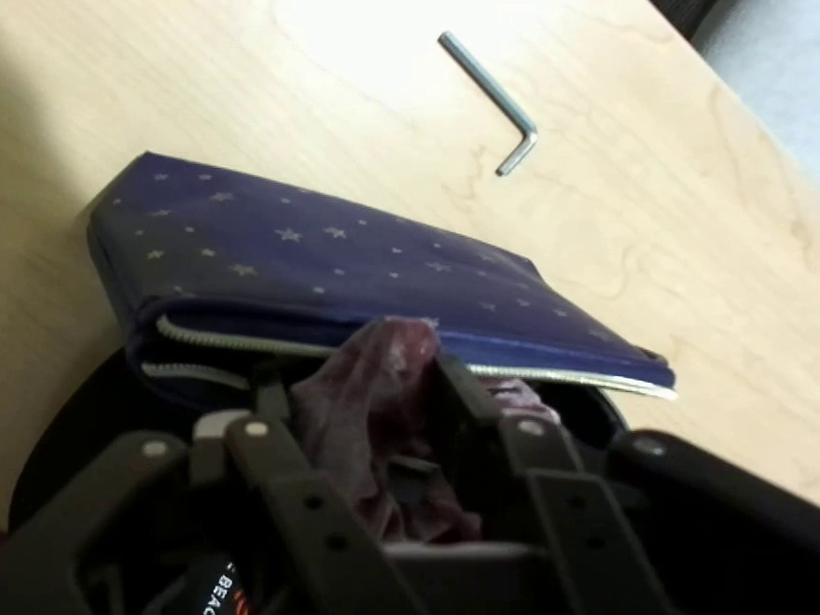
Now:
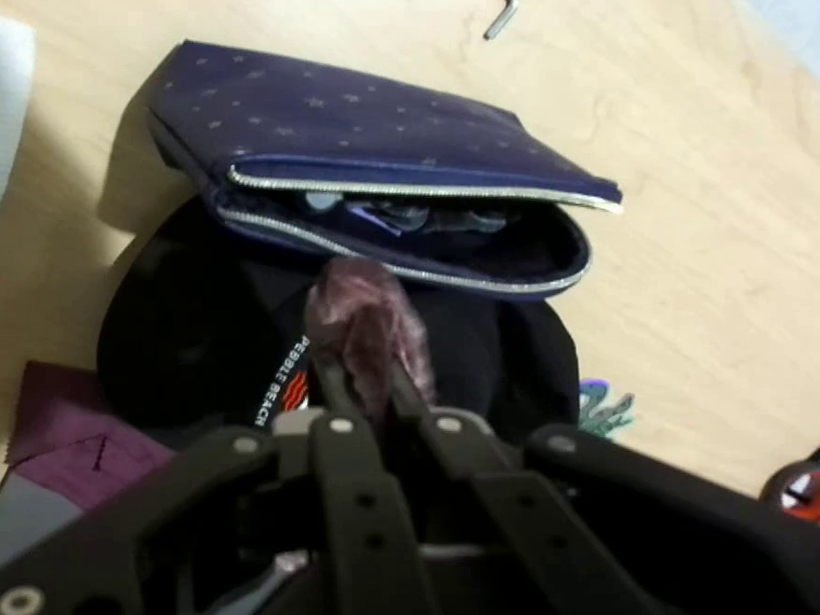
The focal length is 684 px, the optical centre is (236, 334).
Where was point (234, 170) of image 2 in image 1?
[166, 317]
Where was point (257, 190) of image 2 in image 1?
[194, 347]
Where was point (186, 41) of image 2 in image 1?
[146, 153]
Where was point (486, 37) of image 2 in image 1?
[499, 173]
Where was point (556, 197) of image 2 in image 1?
[596, 379]
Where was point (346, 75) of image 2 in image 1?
[333, 204]
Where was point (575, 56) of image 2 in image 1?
[600, 202]
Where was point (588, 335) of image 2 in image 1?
hidden
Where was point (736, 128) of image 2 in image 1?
[785, 294]
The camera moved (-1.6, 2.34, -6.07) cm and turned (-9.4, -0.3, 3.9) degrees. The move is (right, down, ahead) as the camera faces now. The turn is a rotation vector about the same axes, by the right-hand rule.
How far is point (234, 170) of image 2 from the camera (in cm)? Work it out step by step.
In image 1: (166, 317)
Lens distortion: small
With the camera's turn undone = (166, 317) rotated by (9.4, 0.3, -3.9) degrees = (164, 208)
Disparity in x = 164 - 234 = -70 px
Pixels from centre = 164 - 236 = -72 px
Depth = (focal length × move right - pixels from centre × move ahead) / disparity = (684 × (-1.6) - (-72) × (-6.07)) / (-70) = (-1094.4 - 437.04) / (-70) = -1531.44 / (-70) = 21.9 cm
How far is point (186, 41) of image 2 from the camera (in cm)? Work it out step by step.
In image 1: (146, 153)
Lens distortion: small
With the camera's turn undone = (146, 153) rotated by (9.4, 0.3, -3.9) degrees = (128, 34)
Disparity in x = 128 - 186 = -58 px
Pixels from centre = 128 - 236 = -108 px
Depth = (focal length × move right - pixels from centre × move ahead) / disparity = (684 × (-1.6) - (-108) × (-6.07)) / (-58) = (-1094.4 - 655.56) / (-58) = -1749.96 / (-58) = 30.2 cm
